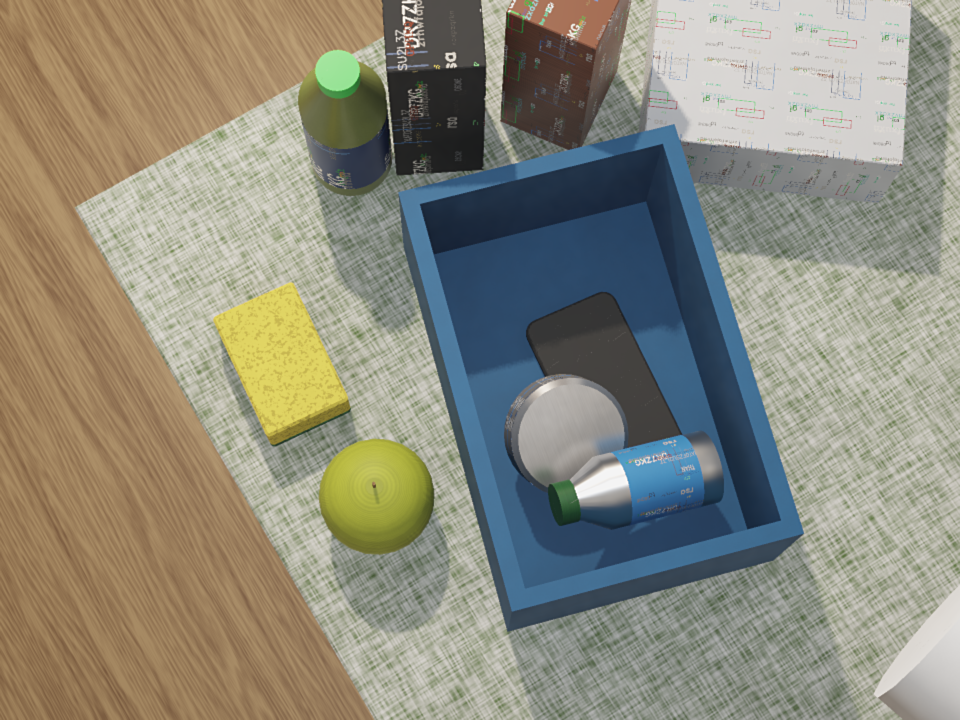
What's the distance from my viewpoint to the bottle at x=346, y=124?
Around 123 cm.

From the viewpoint of this shot, is the spot at x=494, y=571 under 300 cm away? True or false?
true

Camera distance of the box at x=436, y=84?
Somewhere near 120 cm.

What's the distance to the can at x=562, y=428 from the camera position?
Around 124 cm.

I need the actual distance from the spot at x=379, y=330 to the can at x=562, y=428, not the on-screen one.
Around 17 cm, point to point.

What is the direct line distance between the bottle at x=346, y=124 and the sponge at x=282, y=364?
~18 cm

The spot at x=331, y=498 is how far from the camera?
It's 123 cm away.

